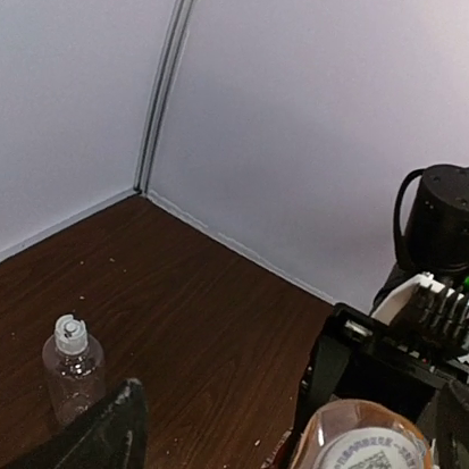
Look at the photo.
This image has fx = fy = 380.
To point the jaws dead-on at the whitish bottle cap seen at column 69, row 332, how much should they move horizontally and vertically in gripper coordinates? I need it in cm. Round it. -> Left: 21 cm, down: 15 cm.
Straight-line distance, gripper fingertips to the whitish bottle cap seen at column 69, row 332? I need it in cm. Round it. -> 31 cm.
